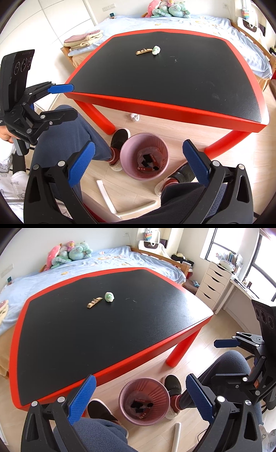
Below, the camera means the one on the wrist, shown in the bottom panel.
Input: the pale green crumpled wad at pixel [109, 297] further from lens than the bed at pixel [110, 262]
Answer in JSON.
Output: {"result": false}
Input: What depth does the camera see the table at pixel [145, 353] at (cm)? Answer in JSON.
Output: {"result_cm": 22.4}
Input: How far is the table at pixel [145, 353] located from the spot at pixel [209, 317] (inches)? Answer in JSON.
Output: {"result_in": 12.3}
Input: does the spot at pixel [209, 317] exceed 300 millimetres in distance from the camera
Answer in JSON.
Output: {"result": true}
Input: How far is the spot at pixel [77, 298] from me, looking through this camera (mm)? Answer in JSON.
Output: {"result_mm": 316}
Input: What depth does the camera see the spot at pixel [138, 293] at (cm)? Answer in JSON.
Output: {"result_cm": 36.7}
